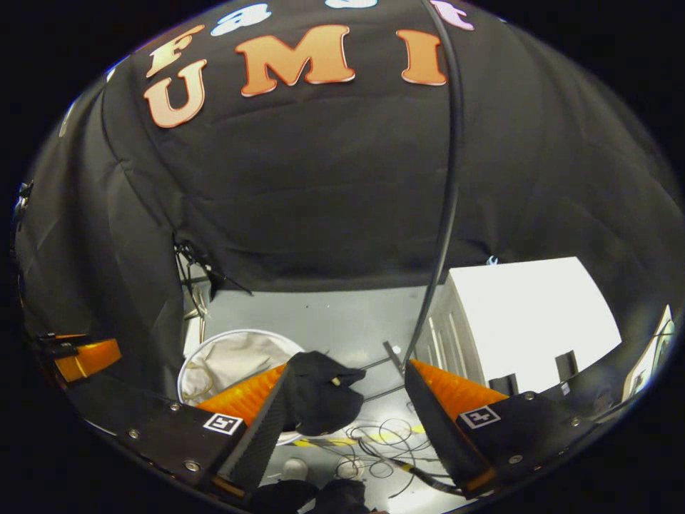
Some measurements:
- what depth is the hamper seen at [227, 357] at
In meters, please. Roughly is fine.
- The hamper seen at [227, 357] sits about 0.54 m away.
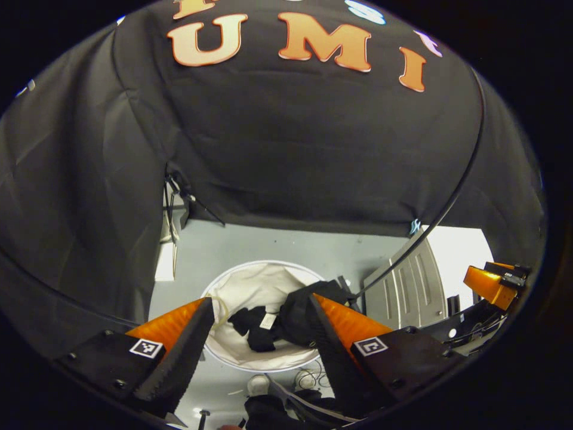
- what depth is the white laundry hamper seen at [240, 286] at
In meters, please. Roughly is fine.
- The white laundry hamper seen at [240, 286] sits about 0.57 m away.
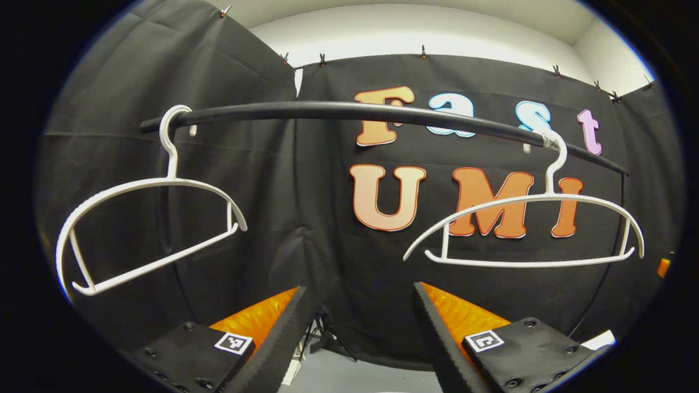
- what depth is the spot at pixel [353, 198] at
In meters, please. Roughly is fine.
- The spot at pixel [353, 198] sits about 1.06 m away.
